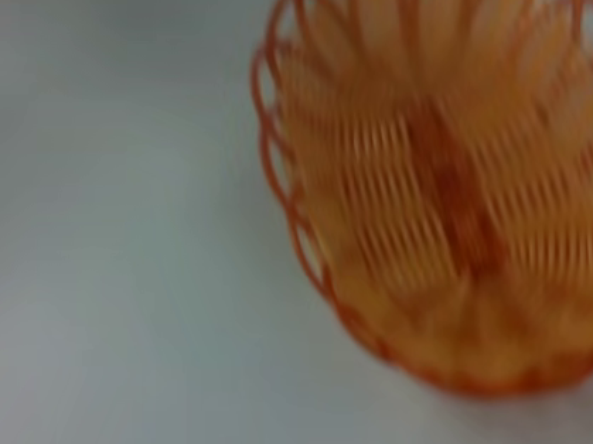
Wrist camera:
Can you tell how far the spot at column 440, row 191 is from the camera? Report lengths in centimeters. I'd say 31.9 centimeters.
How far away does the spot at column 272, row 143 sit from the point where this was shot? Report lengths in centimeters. Roughly 35.4 centimeters from the viewpoint.
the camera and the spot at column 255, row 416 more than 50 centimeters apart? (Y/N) N
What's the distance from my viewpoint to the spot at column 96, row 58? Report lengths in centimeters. Estimated at 39.5 centimeters.
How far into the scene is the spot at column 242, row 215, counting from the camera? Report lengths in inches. About 13.5 inches.
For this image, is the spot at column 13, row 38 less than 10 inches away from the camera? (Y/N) N
